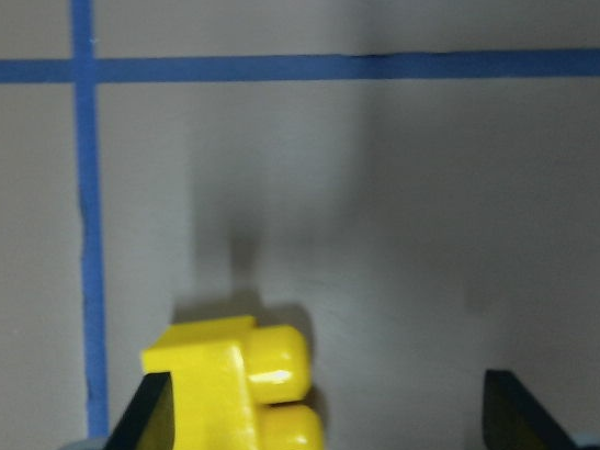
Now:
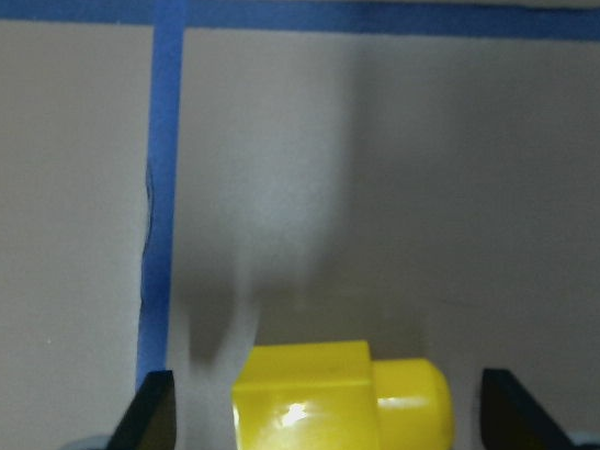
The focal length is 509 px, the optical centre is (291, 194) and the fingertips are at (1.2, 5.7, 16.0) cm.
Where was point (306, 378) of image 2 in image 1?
[196, 345]
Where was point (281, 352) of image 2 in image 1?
[186, 329]
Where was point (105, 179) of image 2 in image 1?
[46, 203]
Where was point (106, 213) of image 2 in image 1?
[50, 229]
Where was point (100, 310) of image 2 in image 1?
[52, 304]
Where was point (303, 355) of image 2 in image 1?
[201, 330]
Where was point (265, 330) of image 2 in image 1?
[178, 314]
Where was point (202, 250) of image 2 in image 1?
[126, 253]
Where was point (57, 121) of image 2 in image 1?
[3, 160]
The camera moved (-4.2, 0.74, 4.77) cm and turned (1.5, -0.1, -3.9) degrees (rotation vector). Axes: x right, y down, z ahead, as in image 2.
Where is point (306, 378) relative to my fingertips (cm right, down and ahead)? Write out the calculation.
In image 1: (196, 345)
Lens distortion: small
Without the rotation = (196, 345) rotated by (-1.5, 0.1, 3.9) degrees = (186, 353)
Parallax in x = 186 − 306 = -120 px
Pixels from centre = 186 − 291 = -105 px
Depth = (focal length × move right − pixels from centre × move ahead) ÷ parallax = (509 × (-4.2) − (-105) × 4.77) ÷ (-120) = (-2137.8 − (-500.85)) ÷ (-120) = -1636.95 ÷ (-120) = 13.6 cm
Right of the camera = (x − centre x) × depth ÷ focal length = (306 − 291) × 13.6 ÷ 509 = 0.4 cm
Down from the camera = (y − centre y) × depth ÷ focal length = (378 − 194) × 13.6 ÷ 509 = 4.9 cm
From the fingertips = (right, down, depth) − fingertips = (0.4, 4.9, 13.6) − (1.2, 5.7, 16.0) = (-0.8, -0.8, -2.4) cm
If I closed now, would that point be between the fingertips? maybe
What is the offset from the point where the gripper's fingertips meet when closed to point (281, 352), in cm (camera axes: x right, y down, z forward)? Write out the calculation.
In image 1: (186, 329)
Lens distortion: small
Without the rotation = (186, 329) rotated by (-1.5, 0.1, 3.9) degrees = (177, 336)
Parallax in x = 177 − 281 = -104 px
Pixels from centre = 177 − 291 = -114 px
Depth = (focal length × move right − pixels from centre × move ahead) ÷ parallax = (509 × (-4.2) − (-114) × 4.77) ÷ (-104) = (-2137.8 − (-543.78)) ÷ (-104) = -1594.02 ÷ (-104) = 15.3 cm
Right of the camera = (x − centre x) × depth ÷ focal length = (281 − 291) × 15.3 ÷ 509 = -0.3 cm
Down from the camera = (y − centre y) × depth ÷ focal length = (352 − 194) × 15.3 ÷ 509 = 4.7 cm
From the fingertips = (right, down, depth) − fingertips = (-0.3, 4.7, 15.3) − (1.2, 5.7, 16.0) = (-1.5, -1.0, -0.7) cm
If I closed now, would that point be between the fingertips? maybe
